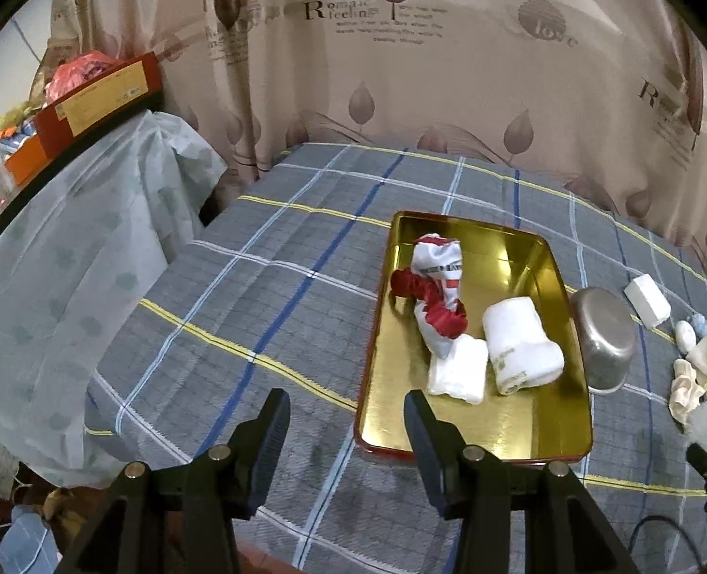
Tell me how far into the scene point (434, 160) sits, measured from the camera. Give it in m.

Roughly 0.483 meters.

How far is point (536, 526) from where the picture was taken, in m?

It's 0.047 meters away.

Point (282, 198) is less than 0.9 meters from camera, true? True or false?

True

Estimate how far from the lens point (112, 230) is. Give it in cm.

Around 54.0 centimeters.

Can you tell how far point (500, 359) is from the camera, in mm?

About 218 millimeters.

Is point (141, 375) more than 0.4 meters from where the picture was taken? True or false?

False

